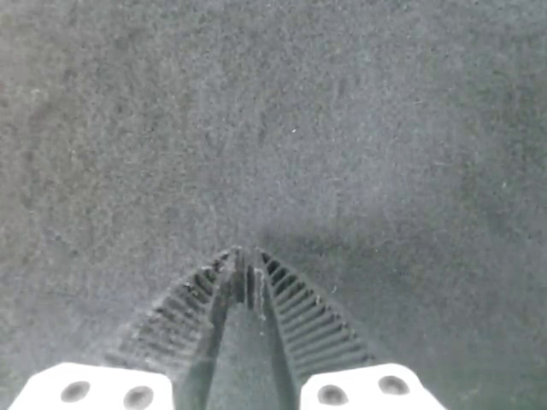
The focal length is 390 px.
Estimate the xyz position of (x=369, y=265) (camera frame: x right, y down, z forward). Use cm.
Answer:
(3.3, 2.2, 12.8)

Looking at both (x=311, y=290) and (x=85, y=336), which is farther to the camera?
(x=85, y=336)

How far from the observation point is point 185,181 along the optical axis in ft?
0.44

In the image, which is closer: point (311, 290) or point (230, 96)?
point (311, 290)

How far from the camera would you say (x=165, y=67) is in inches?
5.41

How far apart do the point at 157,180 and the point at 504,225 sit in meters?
0.12

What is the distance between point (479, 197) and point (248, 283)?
0.08 meters

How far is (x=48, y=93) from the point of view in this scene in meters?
0.14

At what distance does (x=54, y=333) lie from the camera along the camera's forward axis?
0.435 ft

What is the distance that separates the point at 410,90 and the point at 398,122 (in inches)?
0.47

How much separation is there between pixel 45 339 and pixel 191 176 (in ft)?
0.24

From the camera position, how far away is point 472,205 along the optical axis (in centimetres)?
13.1

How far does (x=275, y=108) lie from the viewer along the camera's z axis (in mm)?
136

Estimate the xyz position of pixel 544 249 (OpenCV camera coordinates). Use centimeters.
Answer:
(9.1, 1.7, 12.8)

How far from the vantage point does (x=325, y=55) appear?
13.7 cm

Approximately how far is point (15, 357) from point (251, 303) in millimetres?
84

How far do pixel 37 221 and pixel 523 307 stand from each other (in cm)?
16.6

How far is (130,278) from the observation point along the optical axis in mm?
131

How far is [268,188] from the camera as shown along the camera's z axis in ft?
0.44

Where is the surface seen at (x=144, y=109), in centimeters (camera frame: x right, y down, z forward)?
(-4.3, -3.1, 13.7)

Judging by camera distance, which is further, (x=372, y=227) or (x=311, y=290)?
(x=372, y=227)
